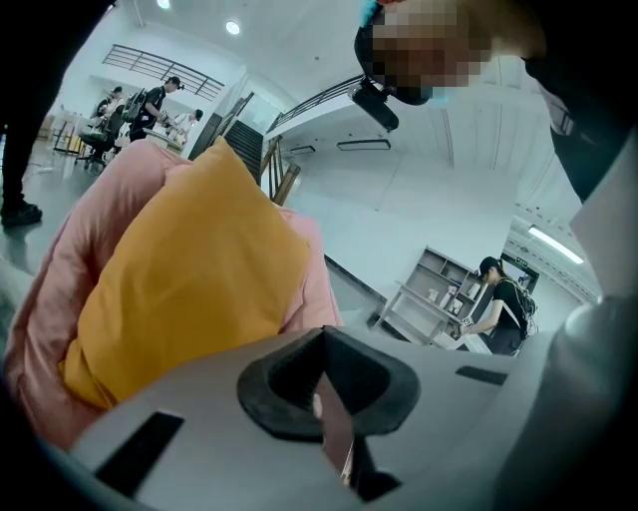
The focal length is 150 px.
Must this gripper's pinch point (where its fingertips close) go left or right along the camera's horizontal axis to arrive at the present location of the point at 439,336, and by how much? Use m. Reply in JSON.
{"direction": "right", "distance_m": 1.186}

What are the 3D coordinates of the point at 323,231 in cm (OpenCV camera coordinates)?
(7.8, -51.6, 332.7)

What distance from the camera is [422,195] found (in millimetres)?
2019

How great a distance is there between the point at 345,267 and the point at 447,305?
67.94 inches

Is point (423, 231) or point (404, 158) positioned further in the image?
point (404, 158)

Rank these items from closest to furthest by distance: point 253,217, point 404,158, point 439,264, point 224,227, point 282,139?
point 224,227
point 253,217
point 439,264
point 404,158
point 282,139

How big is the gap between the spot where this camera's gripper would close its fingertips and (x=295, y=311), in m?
0.319

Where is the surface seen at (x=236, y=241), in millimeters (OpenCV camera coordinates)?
(-132, -21, 220)

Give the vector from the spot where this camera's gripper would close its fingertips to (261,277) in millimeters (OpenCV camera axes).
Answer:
(-115, -10, 153)

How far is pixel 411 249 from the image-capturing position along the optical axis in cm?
202.2

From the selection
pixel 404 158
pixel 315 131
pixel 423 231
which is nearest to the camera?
pixel 423 231

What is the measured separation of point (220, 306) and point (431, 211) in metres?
2.583

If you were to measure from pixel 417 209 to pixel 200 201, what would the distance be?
2595 millimetres

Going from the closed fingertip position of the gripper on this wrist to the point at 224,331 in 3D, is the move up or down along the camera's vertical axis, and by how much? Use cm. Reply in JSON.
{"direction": "down", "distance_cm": 6.7}

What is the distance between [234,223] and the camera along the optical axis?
21.8cm

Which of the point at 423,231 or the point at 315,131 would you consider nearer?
the point at 423,231

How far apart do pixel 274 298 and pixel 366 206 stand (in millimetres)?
2769

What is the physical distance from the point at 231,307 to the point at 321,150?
15.740 ft

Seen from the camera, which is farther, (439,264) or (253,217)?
(439,264)

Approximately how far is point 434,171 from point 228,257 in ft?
9.674

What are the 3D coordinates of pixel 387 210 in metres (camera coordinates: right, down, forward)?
(1.153, -0.756, 2.400)

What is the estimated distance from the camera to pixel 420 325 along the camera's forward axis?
1692 millimetres

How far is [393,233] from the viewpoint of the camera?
2.256 metres

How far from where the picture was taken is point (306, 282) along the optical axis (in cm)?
42.0

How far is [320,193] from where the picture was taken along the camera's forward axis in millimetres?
3680

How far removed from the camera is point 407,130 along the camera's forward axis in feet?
5.847

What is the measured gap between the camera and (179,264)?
0.147m
